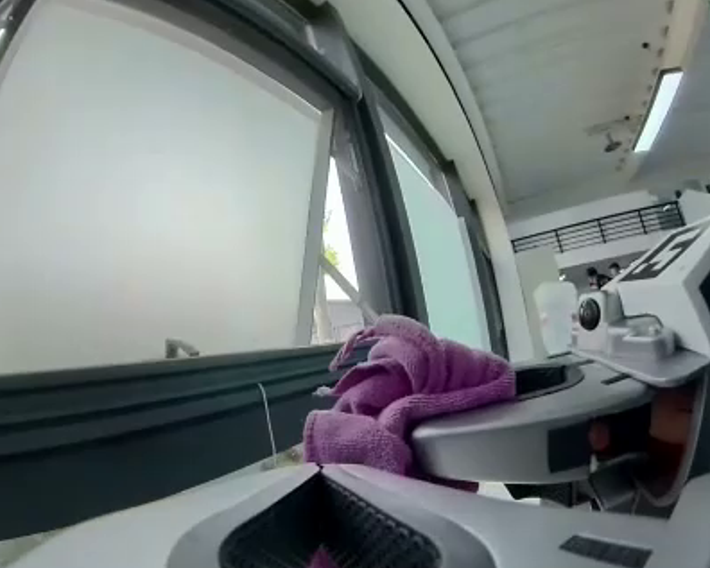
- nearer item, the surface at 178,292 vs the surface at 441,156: The surface at 178,292
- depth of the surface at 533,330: 2.519 m
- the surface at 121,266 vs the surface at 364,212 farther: The surface at 364,212
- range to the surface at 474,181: 2.629 m
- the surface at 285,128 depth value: 0.642 m
